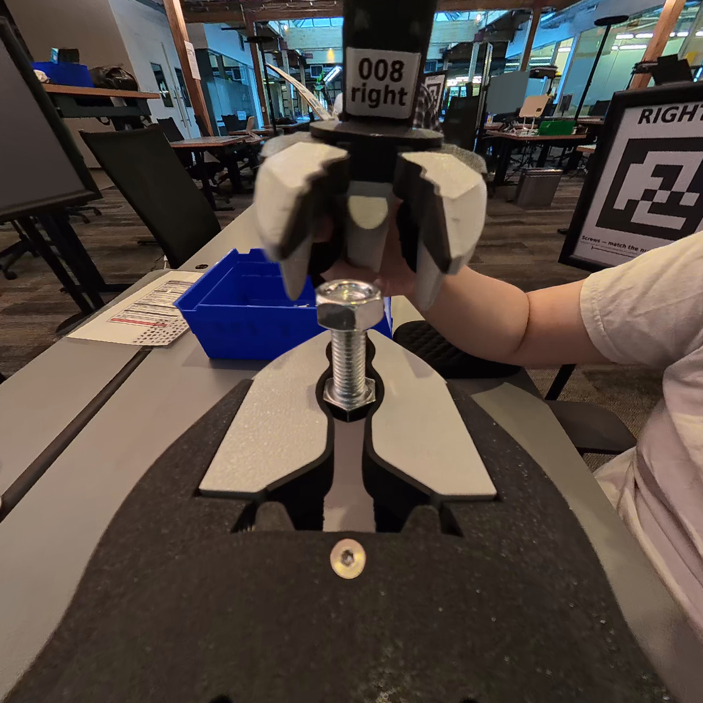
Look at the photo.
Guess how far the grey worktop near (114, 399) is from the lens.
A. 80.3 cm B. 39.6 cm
B
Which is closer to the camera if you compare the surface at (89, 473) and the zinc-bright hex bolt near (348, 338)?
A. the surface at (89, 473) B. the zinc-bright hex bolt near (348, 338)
B
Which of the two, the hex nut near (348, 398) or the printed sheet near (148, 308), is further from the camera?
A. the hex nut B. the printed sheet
B
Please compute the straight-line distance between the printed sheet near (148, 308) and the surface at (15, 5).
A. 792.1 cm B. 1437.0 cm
A
